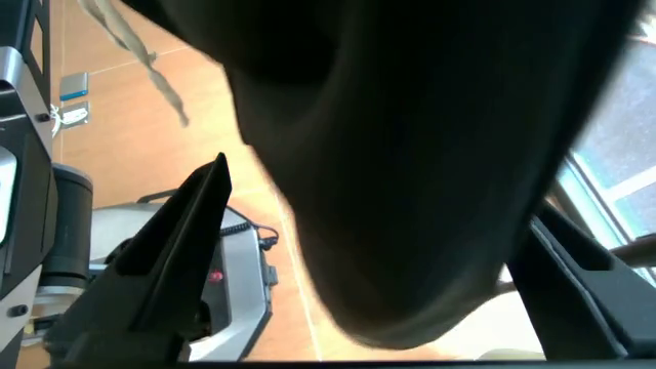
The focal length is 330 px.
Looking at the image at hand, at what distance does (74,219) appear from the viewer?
1.456 ft

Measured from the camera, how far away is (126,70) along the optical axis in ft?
4.830

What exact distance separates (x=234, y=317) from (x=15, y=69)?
691 mm

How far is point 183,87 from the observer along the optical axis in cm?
142.4

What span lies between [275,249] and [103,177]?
755mm

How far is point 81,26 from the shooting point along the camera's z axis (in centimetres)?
158.2

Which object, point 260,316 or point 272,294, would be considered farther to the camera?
point 272,294

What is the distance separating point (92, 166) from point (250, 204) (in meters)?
0.675

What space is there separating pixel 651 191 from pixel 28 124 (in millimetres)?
1310

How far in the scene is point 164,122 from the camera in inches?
53.80

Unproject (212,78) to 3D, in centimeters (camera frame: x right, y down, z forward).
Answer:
(-49.9, -47.0, 144.1)

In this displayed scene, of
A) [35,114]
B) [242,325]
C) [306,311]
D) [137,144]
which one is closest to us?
[35,114]

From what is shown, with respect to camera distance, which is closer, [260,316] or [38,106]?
[38,106]

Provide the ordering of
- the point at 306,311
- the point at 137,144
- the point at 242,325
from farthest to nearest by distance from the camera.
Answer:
the point at 137,144
the point at 306,311
the point at 242,325

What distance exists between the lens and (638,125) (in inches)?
33.91

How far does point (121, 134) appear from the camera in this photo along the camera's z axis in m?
1.353

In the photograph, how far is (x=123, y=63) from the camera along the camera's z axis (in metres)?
1.488

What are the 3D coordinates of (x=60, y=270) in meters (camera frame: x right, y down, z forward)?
(-0.341, 0.109, 0.416)

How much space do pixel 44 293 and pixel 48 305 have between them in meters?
0.043

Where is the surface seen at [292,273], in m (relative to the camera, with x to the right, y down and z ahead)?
(-0.116, 0.302, 1.134)

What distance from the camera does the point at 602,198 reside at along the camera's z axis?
3.312 ft

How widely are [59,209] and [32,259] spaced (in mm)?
122

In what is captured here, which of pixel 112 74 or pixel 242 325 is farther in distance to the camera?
pixel 112 74
